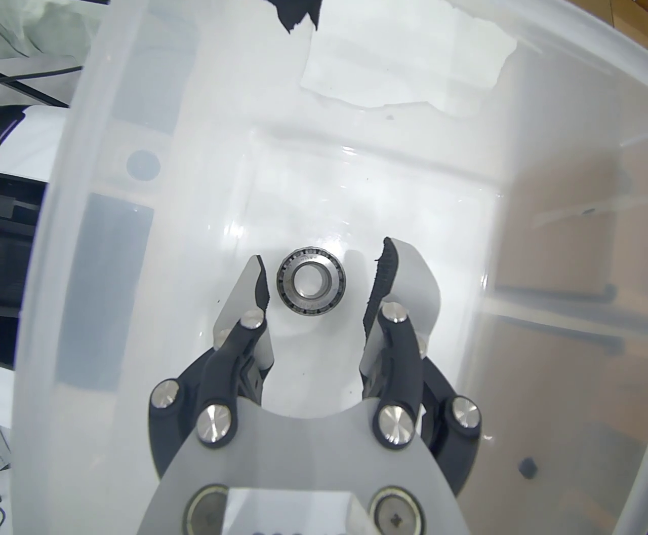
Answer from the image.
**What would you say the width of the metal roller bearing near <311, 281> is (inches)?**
Somewhere near 1.5 inches.

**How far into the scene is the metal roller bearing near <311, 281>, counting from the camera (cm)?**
Its depth is about 13.9 centimeters.

